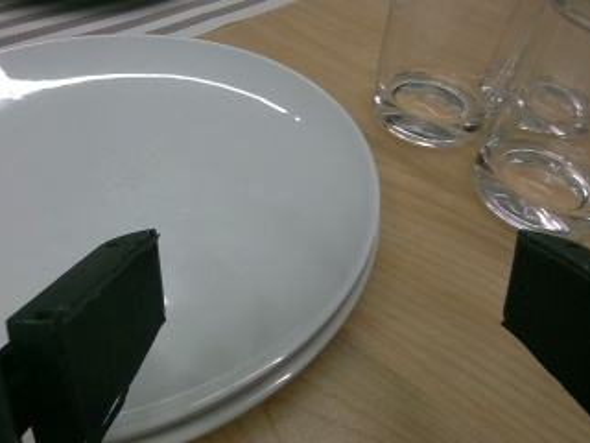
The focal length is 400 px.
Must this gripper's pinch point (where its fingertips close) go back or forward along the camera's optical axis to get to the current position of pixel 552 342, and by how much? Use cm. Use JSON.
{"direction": "back", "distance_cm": 3.3}

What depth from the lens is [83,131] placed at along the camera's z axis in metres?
0.183

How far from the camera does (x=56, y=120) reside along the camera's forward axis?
18.5cm

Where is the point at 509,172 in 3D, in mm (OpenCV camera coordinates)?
(94, -21, 173)

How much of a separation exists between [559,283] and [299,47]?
0.817 ft

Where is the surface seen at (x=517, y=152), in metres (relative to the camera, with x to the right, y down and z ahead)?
(0.093, -0.029, 0.166)

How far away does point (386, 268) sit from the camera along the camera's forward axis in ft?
0.525

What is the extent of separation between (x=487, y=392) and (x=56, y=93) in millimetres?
225

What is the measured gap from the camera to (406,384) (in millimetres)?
130

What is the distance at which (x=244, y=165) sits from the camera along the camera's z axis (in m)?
0.179

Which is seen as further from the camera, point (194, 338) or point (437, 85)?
point (437, 85)

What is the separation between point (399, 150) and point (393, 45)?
5.2cm

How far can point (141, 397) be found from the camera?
0.112m

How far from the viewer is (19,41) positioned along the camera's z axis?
0.817 ft

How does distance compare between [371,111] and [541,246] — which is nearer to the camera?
[541,246]

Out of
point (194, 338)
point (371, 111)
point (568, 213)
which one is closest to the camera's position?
point (194, 338)

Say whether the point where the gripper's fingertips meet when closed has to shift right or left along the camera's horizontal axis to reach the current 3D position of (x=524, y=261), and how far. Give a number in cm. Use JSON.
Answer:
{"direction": "right", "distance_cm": 4.0}

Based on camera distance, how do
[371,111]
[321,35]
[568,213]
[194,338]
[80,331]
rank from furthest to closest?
[321,35]
[371,111]
[568,213]
[194,338]
[80,331]

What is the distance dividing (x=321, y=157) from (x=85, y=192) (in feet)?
0.324

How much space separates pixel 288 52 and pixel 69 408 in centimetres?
25.9

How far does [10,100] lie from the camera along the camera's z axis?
18.6 cm

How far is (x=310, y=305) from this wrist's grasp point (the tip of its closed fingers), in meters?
0.024

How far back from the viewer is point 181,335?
12.7cm

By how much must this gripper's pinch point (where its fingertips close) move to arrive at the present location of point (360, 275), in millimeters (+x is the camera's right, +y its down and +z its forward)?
(11, 11, 17)

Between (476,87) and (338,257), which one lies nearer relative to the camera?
(338,257)

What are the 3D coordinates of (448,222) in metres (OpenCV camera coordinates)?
(0.070, 0.000, 0.180)

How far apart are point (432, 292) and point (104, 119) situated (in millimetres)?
166
